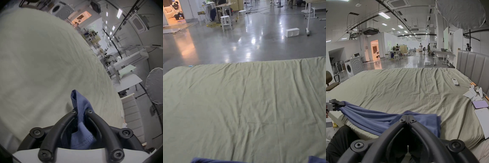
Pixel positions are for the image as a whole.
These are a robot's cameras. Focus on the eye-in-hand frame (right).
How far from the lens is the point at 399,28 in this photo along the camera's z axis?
6.260m

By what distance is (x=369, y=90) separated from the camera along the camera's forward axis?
61.0 cm

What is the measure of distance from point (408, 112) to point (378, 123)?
17.4cm

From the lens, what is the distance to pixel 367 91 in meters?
0.590

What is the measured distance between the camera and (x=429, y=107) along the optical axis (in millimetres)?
392

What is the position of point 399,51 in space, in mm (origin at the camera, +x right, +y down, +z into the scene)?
(-748, -2715, 6100)

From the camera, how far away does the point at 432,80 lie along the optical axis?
0.701m

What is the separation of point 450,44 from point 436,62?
1390 millimetres

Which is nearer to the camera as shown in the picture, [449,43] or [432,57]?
[449,43]

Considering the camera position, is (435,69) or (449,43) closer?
(435,69)

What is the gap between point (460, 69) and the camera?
2.997 feet

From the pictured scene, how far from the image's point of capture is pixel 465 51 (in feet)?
2.349

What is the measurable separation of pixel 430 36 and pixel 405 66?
204.37 inches

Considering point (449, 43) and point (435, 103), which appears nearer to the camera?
point (435, 103)

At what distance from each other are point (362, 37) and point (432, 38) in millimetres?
7099

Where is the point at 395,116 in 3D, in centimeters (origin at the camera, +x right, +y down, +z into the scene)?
(-6.2, 18.2, 33.7)

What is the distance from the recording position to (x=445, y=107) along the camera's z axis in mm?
375
